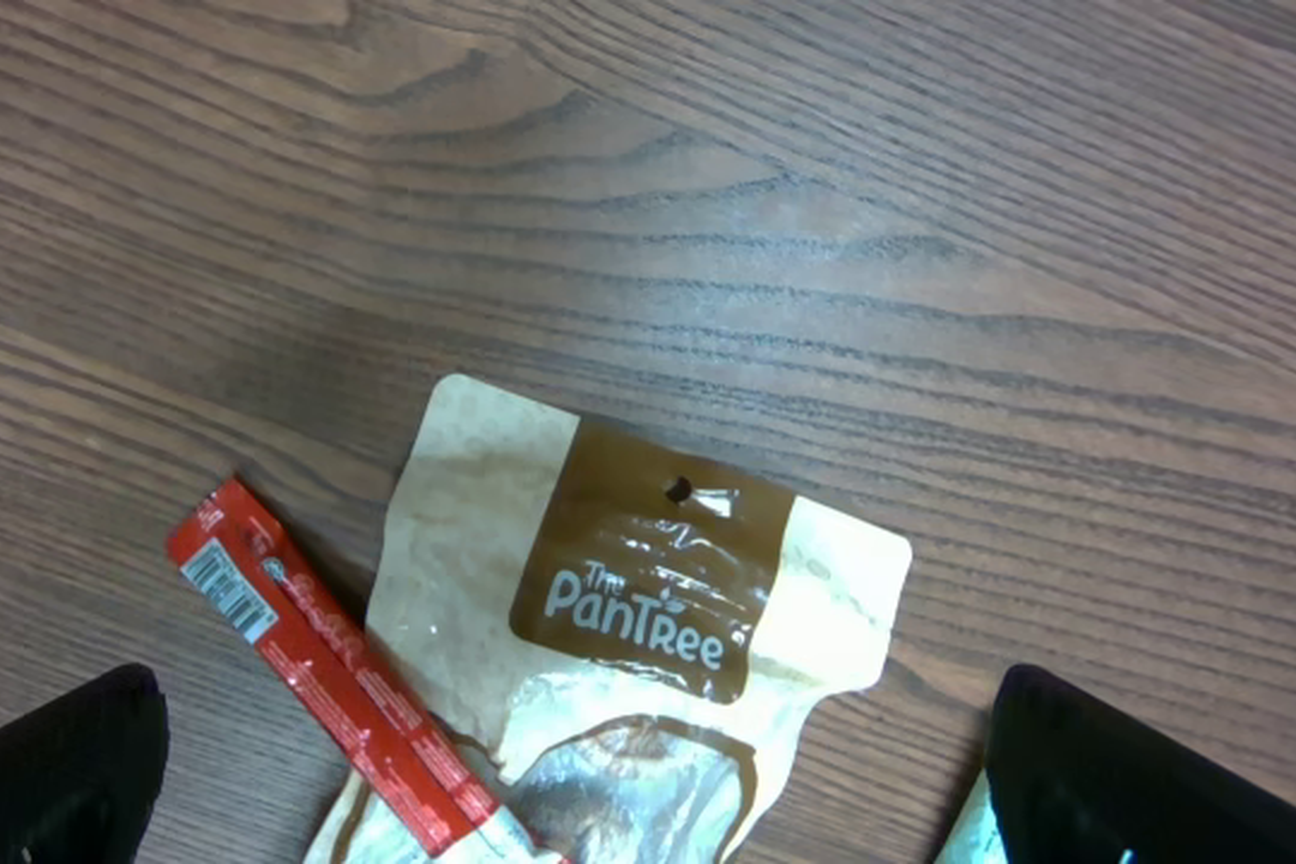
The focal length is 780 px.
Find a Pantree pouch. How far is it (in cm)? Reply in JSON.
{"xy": [627, 603], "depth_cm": 22.0}
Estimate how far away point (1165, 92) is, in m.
0.223
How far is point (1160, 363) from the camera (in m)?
0.236
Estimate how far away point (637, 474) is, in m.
0.227
